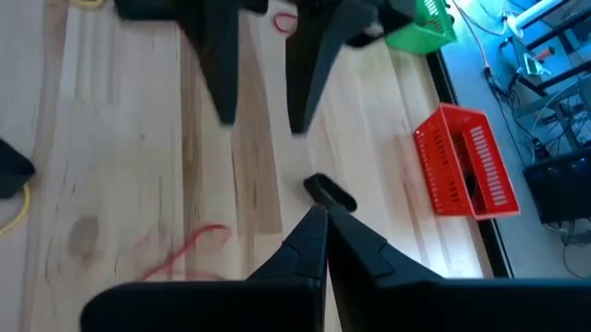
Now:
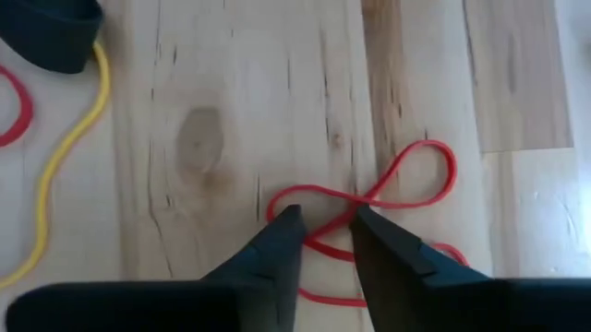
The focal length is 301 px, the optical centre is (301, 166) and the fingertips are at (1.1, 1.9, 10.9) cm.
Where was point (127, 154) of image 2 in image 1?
[35, 241]
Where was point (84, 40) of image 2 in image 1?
[17, 182]
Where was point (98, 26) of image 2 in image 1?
[29, 178]
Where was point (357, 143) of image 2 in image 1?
[174, 231]
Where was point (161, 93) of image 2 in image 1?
[62, 209]
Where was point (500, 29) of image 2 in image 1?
[250, 178]
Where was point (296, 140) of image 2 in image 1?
[141, 232]
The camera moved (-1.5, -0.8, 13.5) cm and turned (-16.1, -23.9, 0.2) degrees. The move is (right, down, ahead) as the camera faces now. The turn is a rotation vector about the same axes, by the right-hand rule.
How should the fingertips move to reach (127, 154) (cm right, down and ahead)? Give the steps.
Same point in image 1: (35, 241)
Lens distortion: small
With the camera's turn undone = (35, 241) rotated by (16.1, 23.9, -0.2) degrees = (210, 148)
Parallax in x = 210 − 127 = 83 px
Pixels from centre = 210 − 301 = -91 px
Depth = (focal length × move right − pixels from centre × move ahead) / parallax = (301 × (-1.5) − (-91) × 13.5) / 83 = (-451.5 − (-1228.5)) / 83 = 777 / 83 = 9.4 cm
Right of the camera = (x − centre x) × depth / focal length = (127 − 301) × 9.4 / 301 = -5.4 cm
Down from the camera = (y − centre y) × depth / focal length = (154 − 166) × 9.4 / 301 = -0.4 cm
Offset = (right, down, depth) − fingertips = (-5.4, -0.4, 9.4) − (1.1, 1.9, 10.9) = (-6.5, -2.3, -1.5) cm
Would closing now pinch that exact spot? no
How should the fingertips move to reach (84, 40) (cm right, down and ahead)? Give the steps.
Same point in image 1: (17, 182)
Lens distortion: small
With the camera's turn undone = (17, 182) rotated by (16.1, 23.9, -0.2) degrees = (192, 102)
Parallax in x = 192 − 84 = 108 px
Pixels from centre = 192 − 301 = -109 px
Depth = (focal length × move right − pixels from centre × move ahead) / parallax = (301 × (-1.5) − (-109) × 13.5) / 108 = (-451.5 − (-1471.5)) / 108 = 1020 / 108 = 9.4 cm
Right of the camera = (x − centre x) × depth / focal length = (84 − 301) × 9.4 / 301 = -6.8 cm
Down from the camera = (y − centre y) × depth / focal length = (40 − 166) × 9.4 / 301 = -3.9 cm
Offset = (right, down, depth) − fingertips = (-6.8, -3.9, 9.4) − (1.1, 1.9, 10.9) = (-7.9, -5.8, -1.5) cm
Would closing now pinch that exact spot? no
